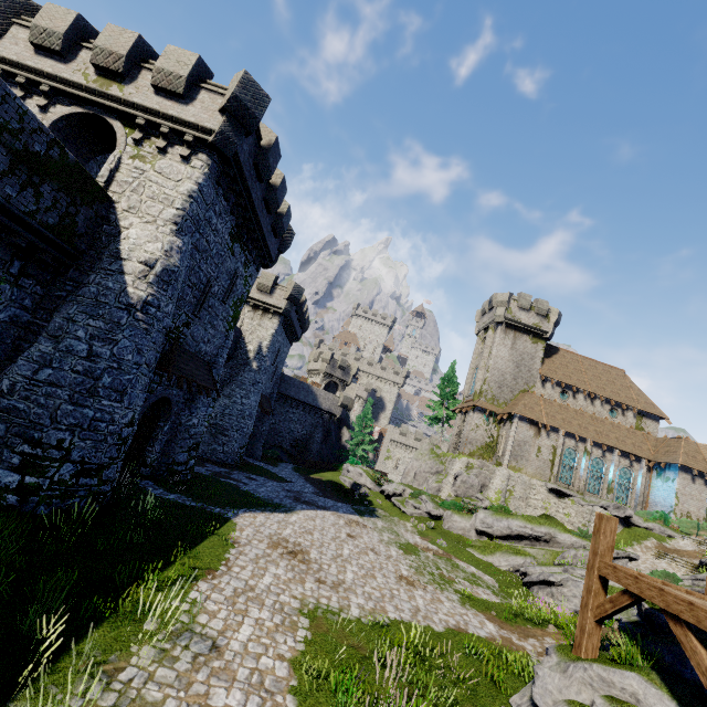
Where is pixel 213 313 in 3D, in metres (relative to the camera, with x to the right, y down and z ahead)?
(-7.40, -2.14, 18.72)

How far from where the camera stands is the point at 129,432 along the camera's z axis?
12.7 m

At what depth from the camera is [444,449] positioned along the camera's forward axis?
67688 mm

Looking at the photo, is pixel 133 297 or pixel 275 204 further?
pixel 275 204

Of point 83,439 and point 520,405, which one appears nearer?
point 83,439

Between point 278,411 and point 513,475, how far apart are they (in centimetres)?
2920

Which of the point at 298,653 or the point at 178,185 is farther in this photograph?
the point at 178,185

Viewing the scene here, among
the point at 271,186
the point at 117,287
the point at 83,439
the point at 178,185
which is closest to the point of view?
the point at 83,439

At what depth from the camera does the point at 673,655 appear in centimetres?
759

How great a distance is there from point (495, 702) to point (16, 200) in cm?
1820

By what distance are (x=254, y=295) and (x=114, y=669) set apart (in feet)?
97.8

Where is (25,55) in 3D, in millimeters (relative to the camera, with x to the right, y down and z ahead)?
(-12878, -11705, 13898)

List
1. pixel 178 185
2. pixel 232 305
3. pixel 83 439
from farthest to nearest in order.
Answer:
pixel 232 305 → pixel 178 185 → pixel 83 439

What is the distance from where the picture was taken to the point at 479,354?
45312 millimetres

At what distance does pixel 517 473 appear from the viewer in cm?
3553

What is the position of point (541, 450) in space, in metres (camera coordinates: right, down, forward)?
(19.46, 9.99, 36.53)

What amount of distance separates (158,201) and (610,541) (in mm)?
17720

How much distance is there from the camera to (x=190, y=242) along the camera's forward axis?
46.3 ft

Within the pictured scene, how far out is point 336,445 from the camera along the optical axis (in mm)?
51219

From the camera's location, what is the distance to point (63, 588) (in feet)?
23.8

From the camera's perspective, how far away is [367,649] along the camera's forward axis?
28.9 ft

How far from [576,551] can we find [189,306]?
83.7 ft

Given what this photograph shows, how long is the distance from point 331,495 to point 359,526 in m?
10.5
